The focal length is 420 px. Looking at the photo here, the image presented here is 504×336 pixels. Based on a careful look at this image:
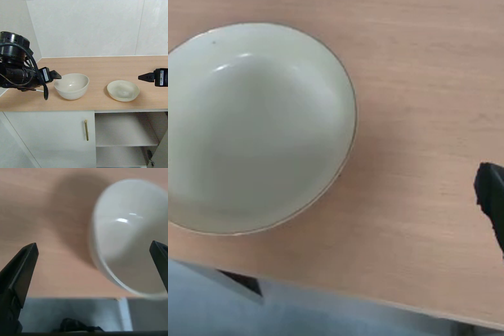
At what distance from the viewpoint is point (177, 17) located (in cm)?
28.5

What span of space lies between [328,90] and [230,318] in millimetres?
800

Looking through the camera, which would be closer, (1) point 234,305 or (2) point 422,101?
(2) point 422,101

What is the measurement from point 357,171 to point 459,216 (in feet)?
0.190

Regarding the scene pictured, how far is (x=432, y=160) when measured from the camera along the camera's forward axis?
0.235 metres

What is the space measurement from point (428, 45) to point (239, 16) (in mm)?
124

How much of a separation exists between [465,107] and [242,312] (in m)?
0.812

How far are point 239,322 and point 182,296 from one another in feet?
0.487

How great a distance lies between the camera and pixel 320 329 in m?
0.898

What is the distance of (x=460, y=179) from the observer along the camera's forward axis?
230 millimetres

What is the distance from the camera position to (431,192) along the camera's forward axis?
23.0cm

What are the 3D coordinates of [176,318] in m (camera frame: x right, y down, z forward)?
(-0.364, 0.344, 0.918)

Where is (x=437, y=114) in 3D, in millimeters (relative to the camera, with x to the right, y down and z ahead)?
(56, -29, 244)

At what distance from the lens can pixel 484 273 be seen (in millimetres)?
216

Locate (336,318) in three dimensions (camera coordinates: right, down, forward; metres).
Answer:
(-0.001, 0.329, 0.914)

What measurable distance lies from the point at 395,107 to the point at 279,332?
77.6cm

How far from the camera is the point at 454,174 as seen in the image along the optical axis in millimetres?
232

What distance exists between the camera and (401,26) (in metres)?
0.271

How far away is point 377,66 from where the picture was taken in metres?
0.258
